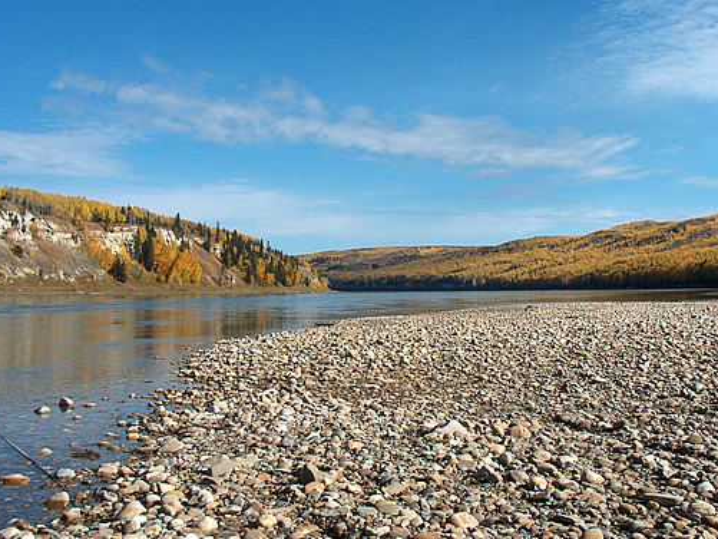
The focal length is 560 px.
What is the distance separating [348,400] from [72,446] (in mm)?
5938

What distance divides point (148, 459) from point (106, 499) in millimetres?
1946

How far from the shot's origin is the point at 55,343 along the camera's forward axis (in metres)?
29.1

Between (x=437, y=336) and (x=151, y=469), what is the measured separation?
54.0 feet

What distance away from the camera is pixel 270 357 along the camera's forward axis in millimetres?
20570

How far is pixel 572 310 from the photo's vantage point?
4067cm

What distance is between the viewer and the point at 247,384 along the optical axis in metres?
16.0

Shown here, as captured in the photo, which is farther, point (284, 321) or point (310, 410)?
point (284, 321)

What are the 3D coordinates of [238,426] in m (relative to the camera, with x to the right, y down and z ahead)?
(-2.47, 3.24, 11.65)

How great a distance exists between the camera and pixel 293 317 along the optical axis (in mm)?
51790

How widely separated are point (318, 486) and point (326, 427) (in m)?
3.27

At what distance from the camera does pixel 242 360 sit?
20467mm

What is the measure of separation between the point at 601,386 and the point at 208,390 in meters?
10.3

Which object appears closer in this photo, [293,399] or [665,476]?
[665,476]

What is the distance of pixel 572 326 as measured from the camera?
25542mm

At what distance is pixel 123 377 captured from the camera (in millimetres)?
18626

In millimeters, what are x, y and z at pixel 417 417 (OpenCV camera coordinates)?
(1248, 3139, 11728)

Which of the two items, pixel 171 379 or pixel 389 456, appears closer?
pixel 389 456

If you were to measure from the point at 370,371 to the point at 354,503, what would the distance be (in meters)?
9.74

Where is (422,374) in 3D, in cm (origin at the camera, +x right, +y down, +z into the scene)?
(190, 317, 1665)

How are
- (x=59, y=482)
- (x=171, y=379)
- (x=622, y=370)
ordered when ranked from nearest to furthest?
(x=59, y=482), (x=622, y=370), (x=171, y=379)

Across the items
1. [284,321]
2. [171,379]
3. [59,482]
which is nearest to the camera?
[59,482]

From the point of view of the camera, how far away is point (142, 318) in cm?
4918
